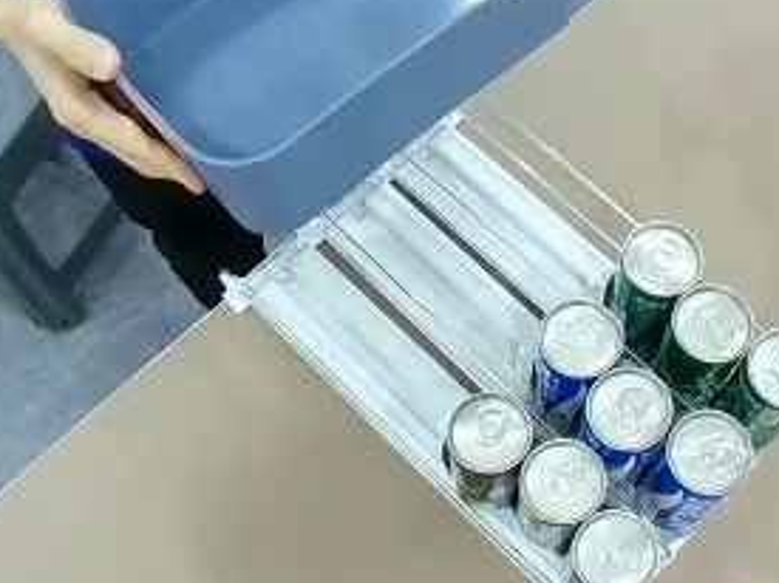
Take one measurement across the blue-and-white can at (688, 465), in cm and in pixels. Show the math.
Real size ≈ 4.7 cm
Endpoints: (666, 443), (722, 499)
Size in pixels = √((722 - 666)² + (499 - 443)²) = 79 px
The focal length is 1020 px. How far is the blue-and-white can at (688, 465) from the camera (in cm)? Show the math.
Distance from the camera = focal length × real size / size in pixels = 1020 × 4.7 / 79 = 60.7 cm
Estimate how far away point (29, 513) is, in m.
0.732
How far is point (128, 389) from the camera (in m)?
0.765
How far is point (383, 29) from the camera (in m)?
0.634
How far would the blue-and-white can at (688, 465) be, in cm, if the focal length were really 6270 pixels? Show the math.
Distance from the camera = focal length × real size / size in pixels = 6270 × 4.7 / 79 = 373.0 cm
